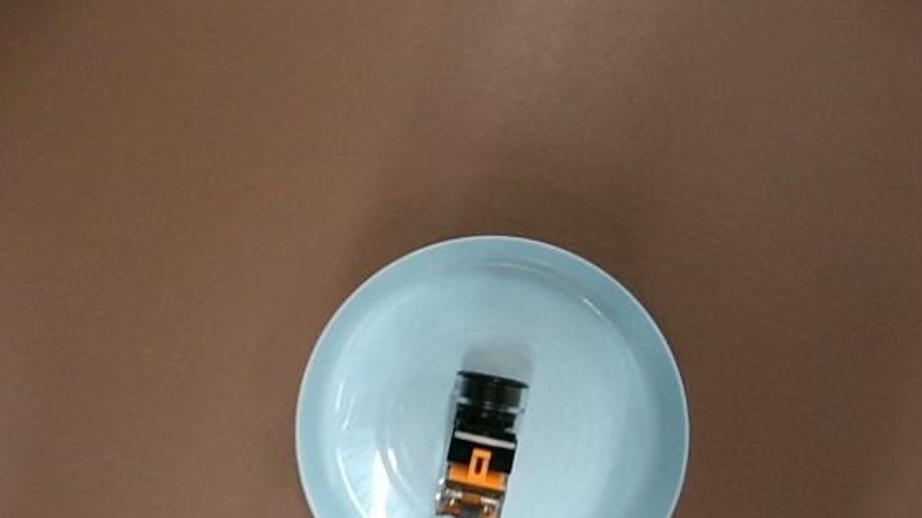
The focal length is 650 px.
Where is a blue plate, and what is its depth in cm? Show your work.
Position in the image: (518, 309)
Edge pixels: (297, 433), (687, 433)
Size in pixels = 687 − 297 = 390 px
Actual size ≈ 18.6 cm
Distance = focal length × actual size / size in pixels = 650 × 18.6 / 390 = 31.0 cm
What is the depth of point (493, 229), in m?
0.325
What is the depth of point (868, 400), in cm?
31.8
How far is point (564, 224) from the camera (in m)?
0.324
